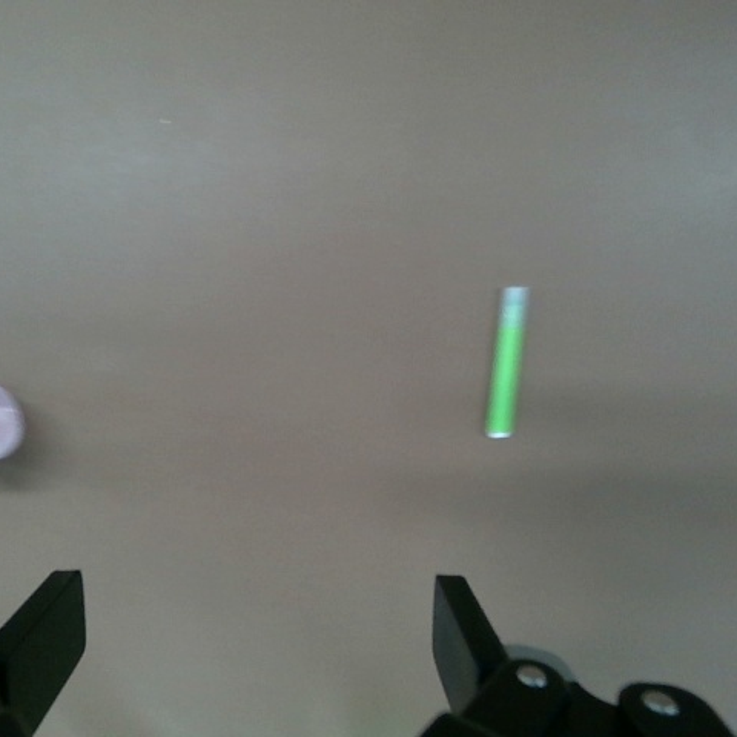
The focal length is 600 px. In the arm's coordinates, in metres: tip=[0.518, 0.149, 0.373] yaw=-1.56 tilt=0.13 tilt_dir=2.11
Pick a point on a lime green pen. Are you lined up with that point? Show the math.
Lime green pen: pixel (507, 361)
Spot straight below the gripper: (334, 362)
Offset right in the picture ≈ 0.149 m
Offset up in the picture ≈ 0.002 m
Picture right, in the arm's axes = (cos(yaw), sin(yaw)) = (cos(-1.56), sin(-1.56)) = (0.011, -1.000)
Picture up, in the arm's axes = (-sin(yaw), cos(yaw)) = (1.000, 0.011)
Move = offset right * picture right + offset up * picture up = 0.149 * (0.011, -1.000) + 0.002 * (1.000, 0.011) = (0.004, -0.149) m
Target = tip + move = (0.518, 0.149) + (0.004, -0.149) = (0.522, 0.000) m
Distance to move = sqrt(0.004^2 + (-0.149)^2) = 0.149 m
Lined up (within 0.02 m)? 0.149 >= 0.02, so no
